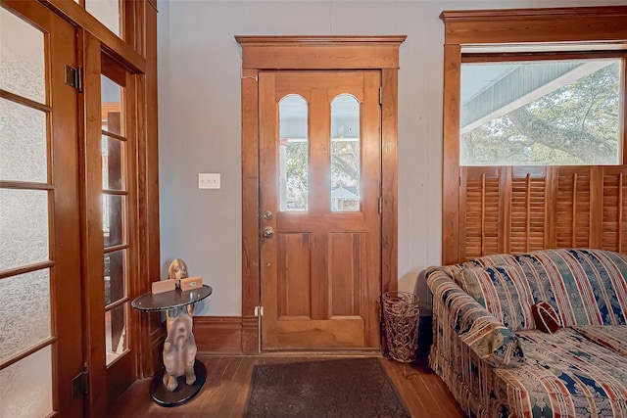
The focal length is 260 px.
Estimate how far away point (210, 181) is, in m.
1.935
